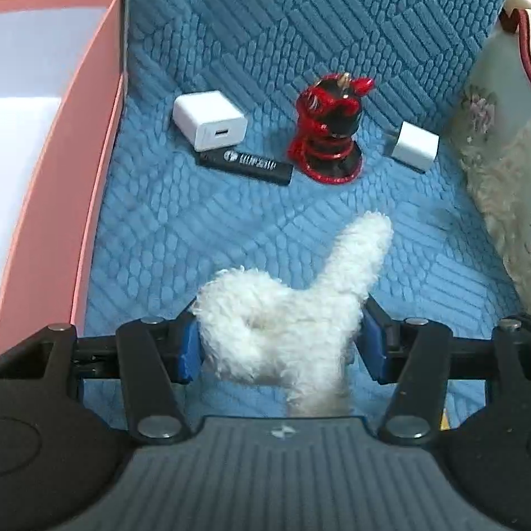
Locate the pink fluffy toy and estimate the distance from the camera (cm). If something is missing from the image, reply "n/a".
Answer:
n/a
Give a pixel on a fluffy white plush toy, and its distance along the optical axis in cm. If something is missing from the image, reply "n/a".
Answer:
(x=286, y=300), 13.3cm
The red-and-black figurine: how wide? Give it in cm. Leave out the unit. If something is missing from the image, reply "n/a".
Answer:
5.3
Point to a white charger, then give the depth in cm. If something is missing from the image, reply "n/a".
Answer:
(x=211, y=120), 34.8cm
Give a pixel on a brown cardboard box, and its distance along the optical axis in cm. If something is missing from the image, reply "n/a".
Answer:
n/a
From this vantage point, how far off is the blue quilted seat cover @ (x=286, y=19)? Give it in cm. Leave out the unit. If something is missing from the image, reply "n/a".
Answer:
35.8
